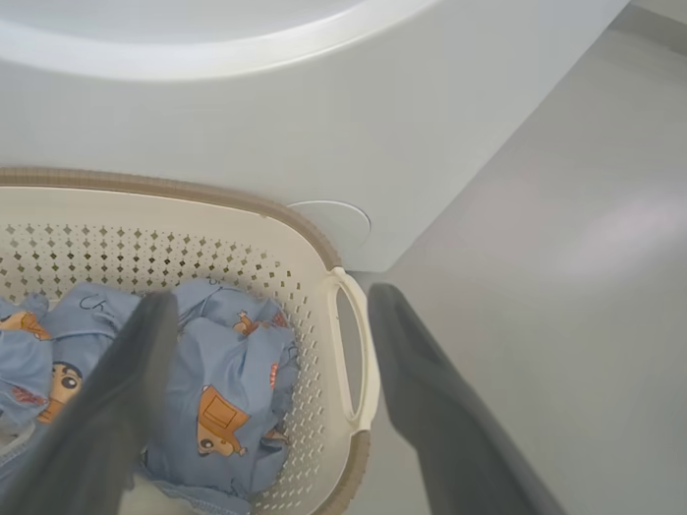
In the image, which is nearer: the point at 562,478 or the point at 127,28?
the point at 127,28

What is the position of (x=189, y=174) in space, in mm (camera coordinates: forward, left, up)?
(338, 112, 60)

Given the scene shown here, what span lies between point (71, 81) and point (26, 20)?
37 mm

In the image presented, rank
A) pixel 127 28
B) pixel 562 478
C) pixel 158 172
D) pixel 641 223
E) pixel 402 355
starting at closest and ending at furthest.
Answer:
pixel 402 355 → pixel 127 28 → pixel 158 172 → pixel 562 478 → pixel 641 223

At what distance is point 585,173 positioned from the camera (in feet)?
2.773

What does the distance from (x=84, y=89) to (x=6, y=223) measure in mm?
126

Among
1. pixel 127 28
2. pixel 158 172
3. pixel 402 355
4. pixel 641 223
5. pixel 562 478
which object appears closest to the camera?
pixel 402 355

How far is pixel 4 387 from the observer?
0.262 metres

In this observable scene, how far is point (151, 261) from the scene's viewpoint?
0.381 m

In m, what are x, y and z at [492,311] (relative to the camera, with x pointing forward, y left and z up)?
(0.596, -0.177, -0.064)

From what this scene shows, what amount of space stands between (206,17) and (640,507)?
2.013ft

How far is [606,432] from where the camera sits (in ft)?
1.857

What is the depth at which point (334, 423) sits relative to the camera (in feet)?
1.055

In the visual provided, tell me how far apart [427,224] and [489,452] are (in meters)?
0.395

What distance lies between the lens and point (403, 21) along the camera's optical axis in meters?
0.265

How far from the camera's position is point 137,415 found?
0.078 metres

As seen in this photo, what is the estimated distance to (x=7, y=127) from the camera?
270 millimetres

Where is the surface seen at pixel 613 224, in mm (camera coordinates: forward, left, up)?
(794, -420, 51)

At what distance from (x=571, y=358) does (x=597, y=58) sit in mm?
837

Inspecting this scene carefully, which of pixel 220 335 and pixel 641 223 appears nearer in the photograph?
pixel 220 335

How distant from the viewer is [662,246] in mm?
817

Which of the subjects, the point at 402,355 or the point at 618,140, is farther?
the point at 618,140

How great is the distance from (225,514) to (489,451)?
326mm
